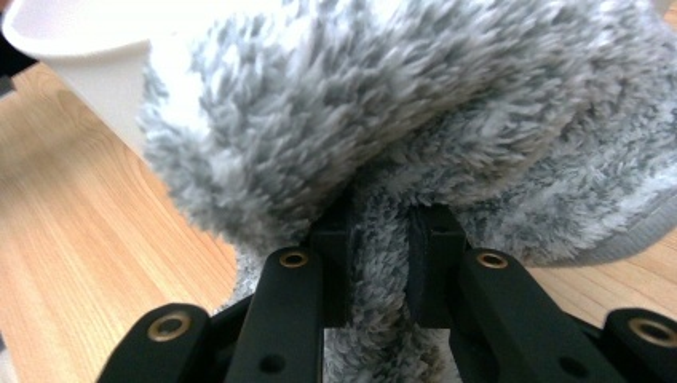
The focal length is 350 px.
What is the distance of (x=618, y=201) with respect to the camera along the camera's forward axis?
8.4 cm

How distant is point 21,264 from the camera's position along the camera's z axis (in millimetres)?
231

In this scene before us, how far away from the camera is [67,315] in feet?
0.658

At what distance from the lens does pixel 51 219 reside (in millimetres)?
250

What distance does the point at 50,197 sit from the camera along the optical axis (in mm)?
264

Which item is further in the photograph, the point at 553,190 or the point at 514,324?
the point at 553,190

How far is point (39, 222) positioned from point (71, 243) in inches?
1.67

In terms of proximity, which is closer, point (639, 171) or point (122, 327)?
point (639, 171)

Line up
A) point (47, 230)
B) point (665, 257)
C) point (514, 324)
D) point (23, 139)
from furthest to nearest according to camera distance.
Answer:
point (23, 139) > point (47, 230) > point (665, 257) > point (514, 324)

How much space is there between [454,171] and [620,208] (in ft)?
0.142

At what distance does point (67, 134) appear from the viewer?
31.0 centimetres

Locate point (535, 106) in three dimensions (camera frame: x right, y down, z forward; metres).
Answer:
(0.040, -0.017, 0.069)

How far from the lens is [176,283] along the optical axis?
7.92 inches

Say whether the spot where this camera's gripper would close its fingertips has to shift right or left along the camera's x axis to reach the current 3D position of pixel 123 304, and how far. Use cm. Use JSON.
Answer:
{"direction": "left", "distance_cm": 13.2}

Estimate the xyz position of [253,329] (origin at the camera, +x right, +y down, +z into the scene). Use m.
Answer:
(-0.013, 0.021, 0.053)

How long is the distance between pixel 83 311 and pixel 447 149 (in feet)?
0.743

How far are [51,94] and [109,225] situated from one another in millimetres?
227

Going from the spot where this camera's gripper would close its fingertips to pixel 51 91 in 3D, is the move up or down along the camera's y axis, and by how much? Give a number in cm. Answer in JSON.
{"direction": "up", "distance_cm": 11.2}

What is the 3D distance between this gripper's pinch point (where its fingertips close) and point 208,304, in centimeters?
12.5

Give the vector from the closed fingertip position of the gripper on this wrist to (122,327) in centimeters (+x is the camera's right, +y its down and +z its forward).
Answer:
(-12.8, 6.9, 7.7)

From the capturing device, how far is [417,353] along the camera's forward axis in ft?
0.288

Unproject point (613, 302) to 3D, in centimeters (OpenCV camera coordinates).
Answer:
(12.3, 5.0, 15.3)

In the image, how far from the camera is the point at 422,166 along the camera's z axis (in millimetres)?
80

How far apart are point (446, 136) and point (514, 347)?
4.2cm

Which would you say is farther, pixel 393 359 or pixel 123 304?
pixel 123 304

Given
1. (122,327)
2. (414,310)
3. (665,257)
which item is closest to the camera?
(414,310)

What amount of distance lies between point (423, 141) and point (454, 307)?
0.036m
